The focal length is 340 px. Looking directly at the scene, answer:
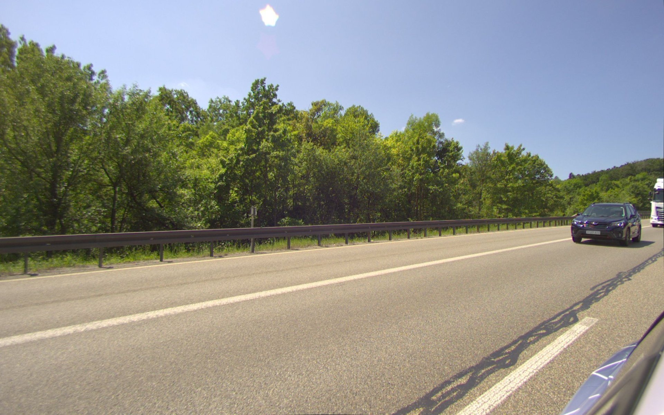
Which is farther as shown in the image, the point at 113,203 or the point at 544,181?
the point at 544,181

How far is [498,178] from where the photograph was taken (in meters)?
37.1

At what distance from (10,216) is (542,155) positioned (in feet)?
165

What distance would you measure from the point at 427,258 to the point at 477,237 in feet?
24.1

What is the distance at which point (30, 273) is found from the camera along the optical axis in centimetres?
728

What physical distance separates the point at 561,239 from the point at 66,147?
2004cm

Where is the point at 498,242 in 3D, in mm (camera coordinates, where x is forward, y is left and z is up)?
(13816, -6868, -1510)

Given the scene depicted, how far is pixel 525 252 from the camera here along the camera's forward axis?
35.7 ft

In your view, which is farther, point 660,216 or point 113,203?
point 660,216

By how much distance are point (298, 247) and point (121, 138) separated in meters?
9.24

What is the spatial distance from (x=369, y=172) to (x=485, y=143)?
20.8 meters

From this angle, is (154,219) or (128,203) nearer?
(128,203)

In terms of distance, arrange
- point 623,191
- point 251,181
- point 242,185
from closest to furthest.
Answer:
point 242,185
point 251,181
point 623,191

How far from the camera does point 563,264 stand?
863cm

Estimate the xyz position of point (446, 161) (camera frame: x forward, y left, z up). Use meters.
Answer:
(32.56, -11.34, 3.84)

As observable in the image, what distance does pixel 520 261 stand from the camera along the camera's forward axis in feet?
30.4

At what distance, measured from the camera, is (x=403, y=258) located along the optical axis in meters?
9.37

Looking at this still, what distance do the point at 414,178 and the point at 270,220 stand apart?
1259cm

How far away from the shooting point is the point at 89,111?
462 inches

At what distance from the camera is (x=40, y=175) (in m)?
11.5

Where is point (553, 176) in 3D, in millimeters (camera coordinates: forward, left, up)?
(42778, -28115, 3294)

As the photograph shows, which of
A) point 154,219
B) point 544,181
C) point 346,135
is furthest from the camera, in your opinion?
point 544,181

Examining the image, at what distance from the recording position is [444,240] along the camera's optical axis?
555 inches
